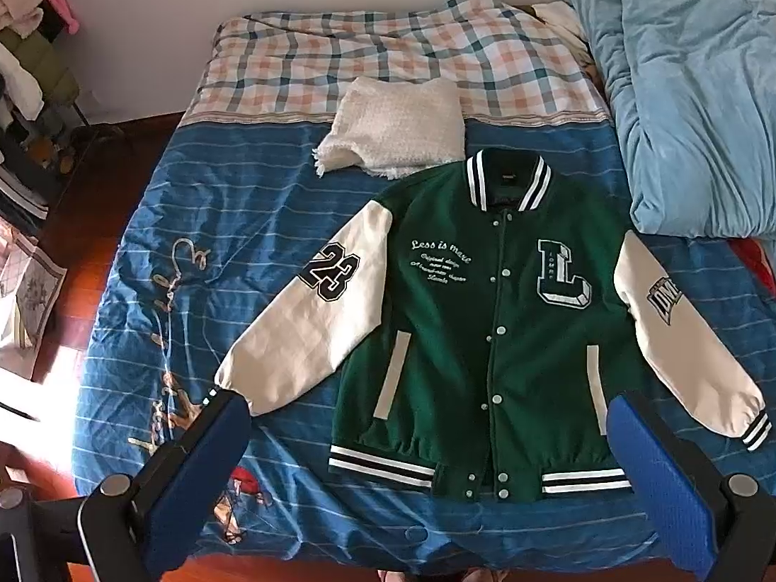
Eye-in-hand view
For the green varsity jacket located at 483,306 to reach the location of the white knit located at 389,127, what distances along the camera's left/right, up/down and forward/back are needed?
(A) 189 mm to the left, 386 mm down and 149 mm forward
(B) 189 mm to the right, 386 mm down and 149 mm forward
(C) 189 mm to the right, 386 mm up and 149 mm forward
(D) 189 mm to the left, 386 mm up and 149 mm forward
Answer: (D) 189 mm to the left, 386 mm up and 149 mm forward
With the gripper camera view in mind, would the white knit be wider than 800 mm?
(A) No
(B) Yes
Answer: (A) No
